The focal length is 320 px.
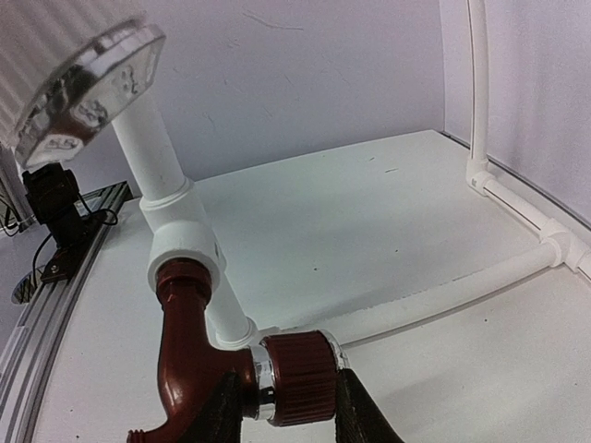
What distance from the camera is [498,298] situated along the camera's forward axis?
26.7 centimetres

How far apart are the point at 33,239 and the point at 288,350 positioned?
0.710 metres

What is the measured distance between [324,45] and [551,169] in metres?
0.475

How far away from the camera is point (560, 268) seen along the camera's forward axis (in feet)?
0.892

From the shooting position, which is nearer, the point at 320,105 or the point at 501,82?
the point at 501,82

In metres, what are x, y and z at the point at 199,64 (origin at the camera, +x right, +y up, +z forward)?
(-0.171, 0.301, 0.540)

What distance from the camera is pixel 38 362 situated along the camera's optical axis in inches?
10.62

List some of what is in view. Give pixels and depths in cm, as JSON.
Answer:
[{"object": "faucet", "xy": [185, 365], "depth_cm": 10.4}]

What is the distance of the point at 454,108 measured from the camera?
0.624 m

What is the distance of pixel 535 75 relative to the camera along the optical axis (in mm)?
369

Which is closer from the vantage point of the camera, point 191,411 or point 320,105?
point 191,411

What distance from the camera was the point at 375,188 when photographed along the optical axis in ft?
1.600

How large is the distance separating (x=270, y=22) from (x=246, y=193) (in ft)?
1.090

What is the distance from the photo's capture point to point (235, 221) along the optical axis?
0.478m

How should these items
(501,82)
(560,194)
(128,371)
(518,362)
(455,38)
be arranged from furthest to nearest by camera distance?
(455,38) → (501,82) → (560,194) → (128,371) → (518,362)

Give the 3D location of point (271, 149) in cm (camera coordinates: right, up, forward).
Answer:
(-3.7, 15.0, 65.1)

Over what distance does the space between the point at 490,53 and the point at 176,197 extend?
1.978ft

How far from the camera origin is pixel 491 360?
8.50 inches
